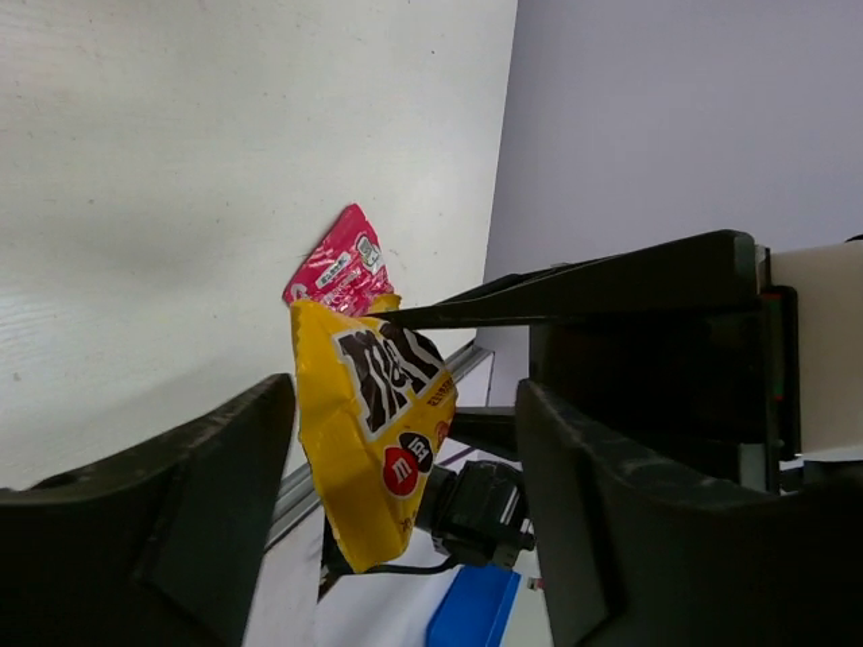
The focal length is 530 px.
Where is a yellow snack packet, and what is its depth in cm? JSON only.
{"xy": [375, 387], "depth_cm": 13.0}
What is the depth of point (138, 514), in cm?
7.1
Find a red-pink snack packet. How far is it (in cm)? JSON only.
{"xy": [343, 275], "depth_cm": 35.9}
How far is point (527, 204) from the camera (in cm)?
67.2
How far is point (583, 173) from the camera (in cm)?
63.4
